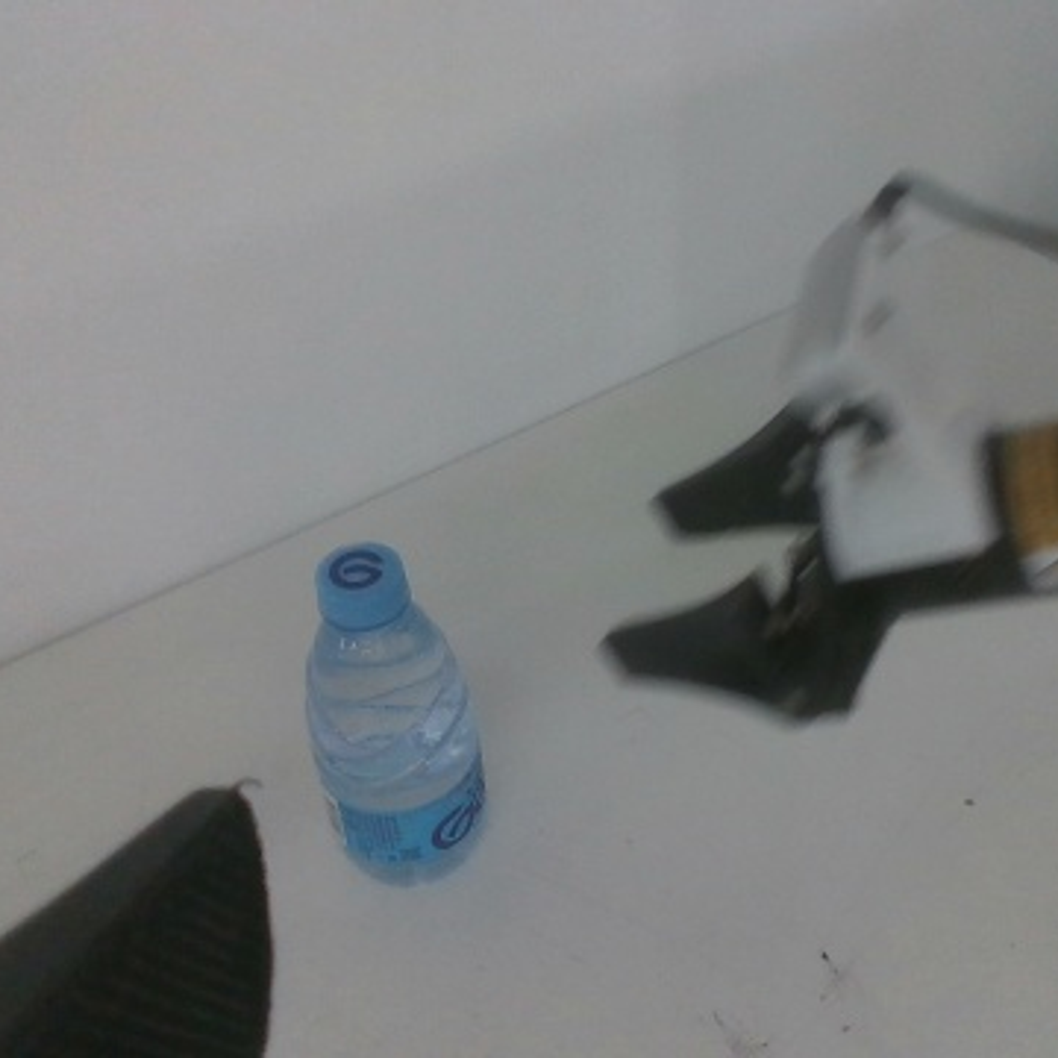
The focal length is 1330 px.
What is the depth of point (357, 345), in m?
0.679
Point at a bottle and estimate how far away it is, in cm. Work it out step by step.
Location: (389, 703)
Edge pixels: (311, 729), (469, 695)
Apparent span = sqrt((469 - 311)^2 + (729 - 695)^2) = 162 px
Real span: about 6.1 cm
Depth = focal length * real span / apparent span = 1330 * 6.1 / 162 = 50.1 cm
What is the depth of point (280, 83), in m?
0.572
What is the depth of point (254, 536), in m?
0.715
